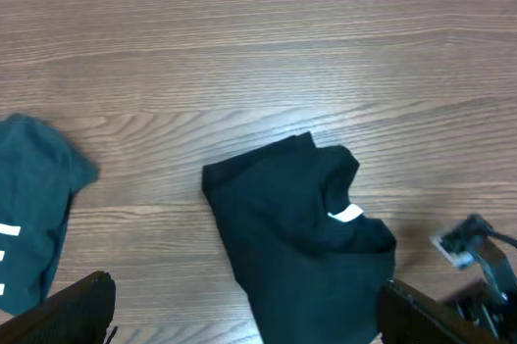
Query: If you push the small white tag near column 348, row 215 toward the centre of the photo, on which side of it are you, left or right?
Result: Right.
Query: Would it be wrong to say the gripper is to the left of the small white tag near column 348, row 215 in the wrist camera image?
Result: No.
